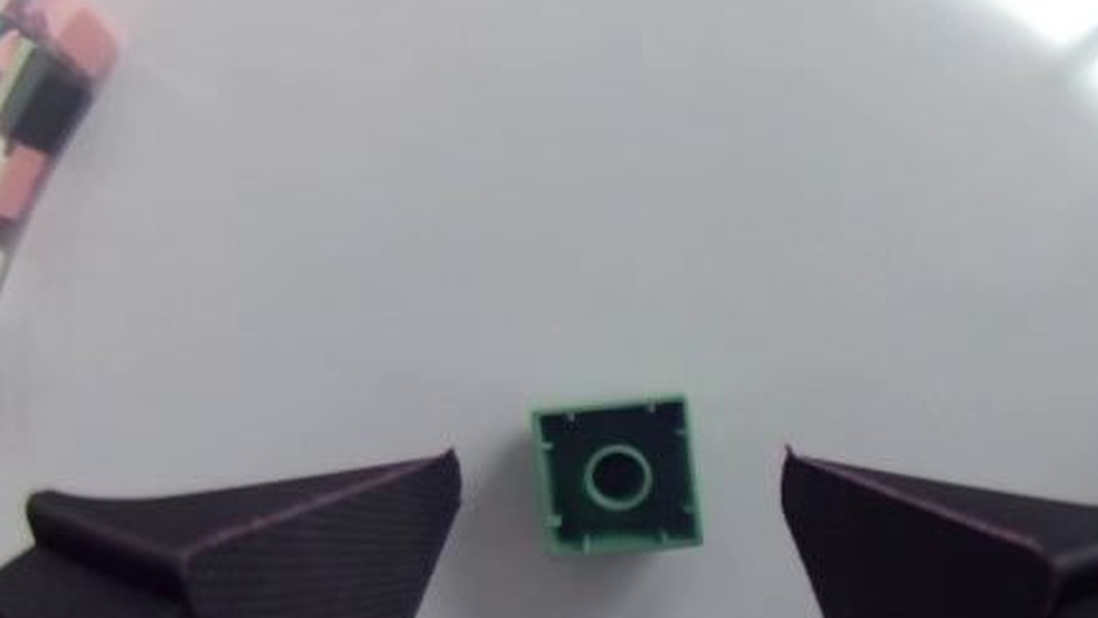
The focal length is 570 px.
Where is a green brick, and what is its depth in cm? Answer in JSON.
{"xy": [610, 447], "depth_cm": 11.4}
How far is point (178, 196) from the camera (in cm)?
14.1
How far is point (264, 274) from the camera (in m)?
0.138
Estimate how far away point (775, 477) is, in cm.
13.2
